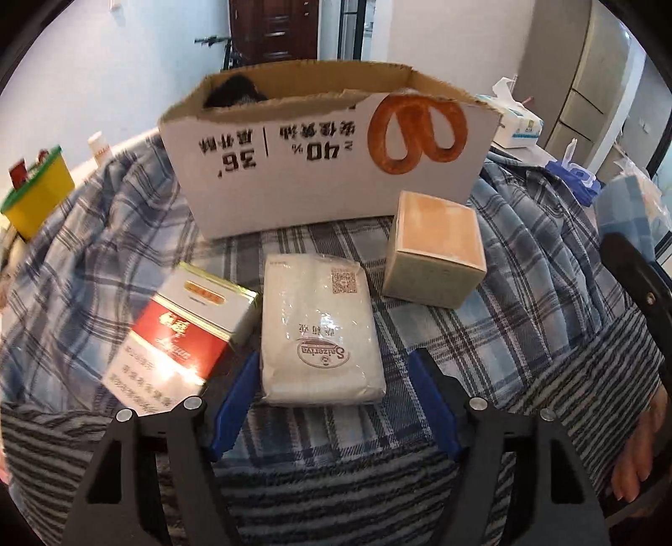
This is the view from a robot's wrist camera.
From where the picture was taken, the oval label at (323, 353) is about 11 cm away.
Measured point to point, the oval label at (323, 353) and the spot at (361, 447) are 5 cm apart.
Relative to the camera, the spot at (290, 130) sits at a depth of 12 cm.
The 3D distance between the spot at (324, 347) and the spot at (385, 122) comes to 12 cm.
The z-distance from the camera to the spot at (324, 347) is 11 cm.
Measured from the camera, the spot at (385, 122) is 12 cm away.
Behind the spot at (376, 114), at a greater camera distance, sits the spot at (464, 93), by 3 cm.
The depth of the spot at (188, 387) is 9 cm.
